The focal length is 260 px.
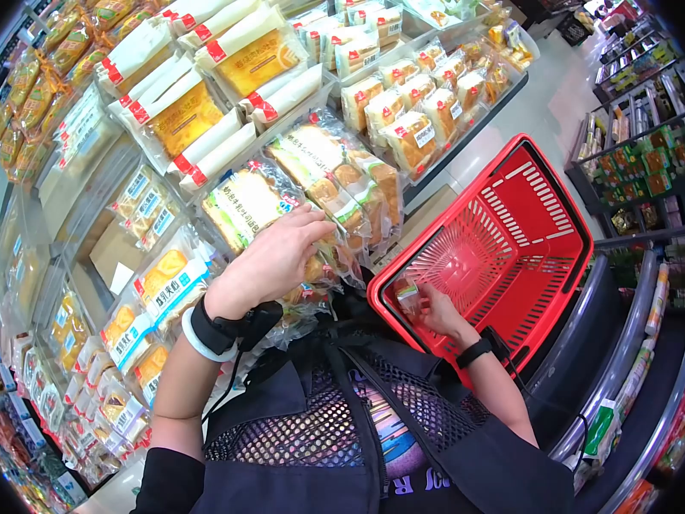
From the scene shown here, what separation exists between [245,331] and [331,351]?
107mm

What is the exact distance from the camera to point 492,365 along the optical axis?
1.128 feet

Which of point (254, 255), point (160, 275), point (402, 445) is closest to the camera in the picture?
point (402, 445)

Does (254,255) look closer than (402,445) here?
No

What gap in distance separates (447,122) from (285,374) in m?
0.48

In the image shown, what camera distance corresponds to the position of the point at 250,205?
1.137ft

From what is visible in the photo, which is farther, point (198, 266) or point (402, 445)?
point (198, 266)

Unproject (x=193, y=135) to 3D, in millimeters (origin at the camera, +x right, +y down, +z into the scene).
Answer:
(-207, -169, 297)

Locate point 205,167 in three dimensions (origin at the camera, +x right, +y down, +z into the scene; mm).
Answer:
(-184, -121, 307)

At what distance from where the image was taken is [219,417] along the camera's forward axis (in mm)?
229

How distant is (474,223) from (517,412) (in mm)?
491

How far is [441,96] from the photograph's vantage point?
399mm

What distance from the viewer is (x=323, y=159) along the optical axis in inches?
15.20

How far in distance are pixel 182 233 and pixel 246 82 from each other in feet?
0.77

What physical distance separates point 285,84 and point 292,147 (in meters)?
0.10

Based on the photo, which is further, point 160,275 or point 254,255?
point 160,275

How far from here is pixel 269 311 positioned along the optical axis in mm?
265

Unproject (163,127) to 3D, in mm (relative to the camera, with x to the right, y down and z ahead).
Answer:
(-230, -167, 252)

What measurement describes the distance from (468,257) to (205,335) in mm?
614

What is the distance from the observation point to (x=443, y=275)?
62.2 cm

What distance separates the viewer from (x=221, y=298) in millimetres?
217

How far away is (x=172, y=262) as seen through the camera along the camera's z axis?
0.995 feet

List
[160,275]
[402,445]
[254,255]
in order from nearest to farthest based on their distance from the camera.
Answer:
[402,445] → [254,255] → [160,275]
